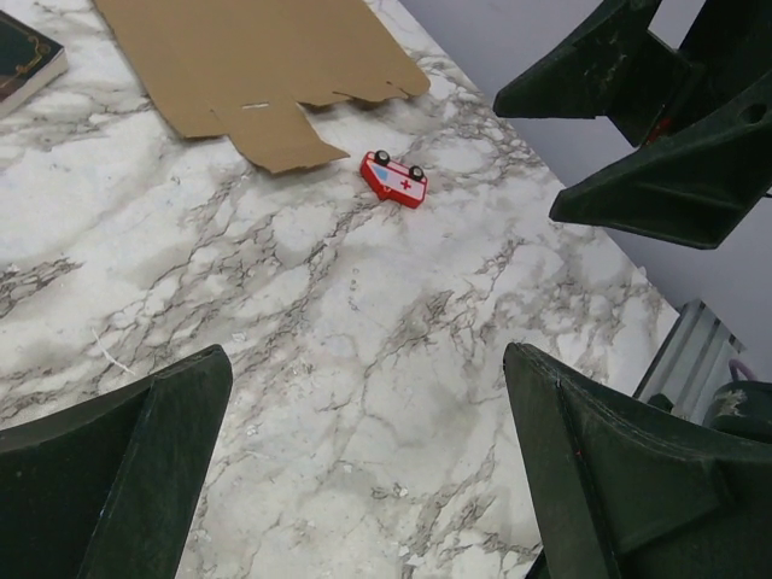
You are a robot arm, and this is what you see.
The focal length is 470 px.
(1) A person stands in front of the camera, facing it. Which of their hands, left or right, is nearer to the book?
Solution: right
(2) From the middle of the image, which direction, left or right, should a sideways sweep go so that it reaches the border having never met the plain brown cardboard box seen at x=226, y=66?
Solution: right
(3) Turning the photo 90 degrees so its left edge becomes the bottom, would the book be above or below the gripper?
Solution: below
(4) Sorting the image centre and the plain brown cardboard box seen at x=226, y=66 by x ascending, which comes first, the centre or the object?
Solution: the object
